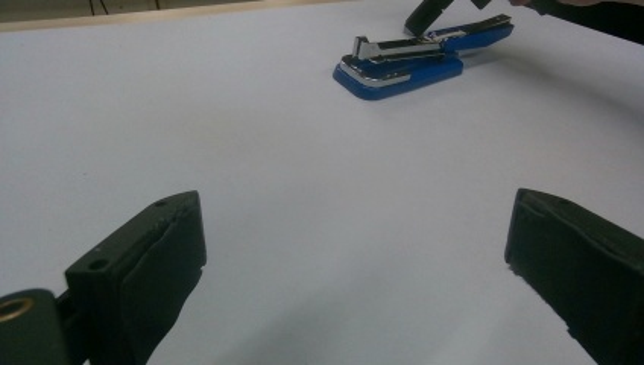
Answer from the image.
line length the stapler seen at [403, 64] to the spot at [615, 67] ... 0.298 metres
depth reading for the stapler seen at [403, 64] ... 0.295 metres
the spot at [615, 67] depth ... 0.393 metres
